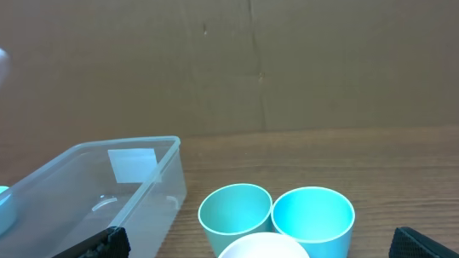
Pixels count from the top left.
Is a 20 inches forward movement of the gripper going to overshoot the teal cup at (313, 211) with the fingertips? Answer in JSON. -> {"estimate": true}
If only the teal cup can move, must it move right to line up with the gripper? Answer in JSON. -> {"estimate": false}
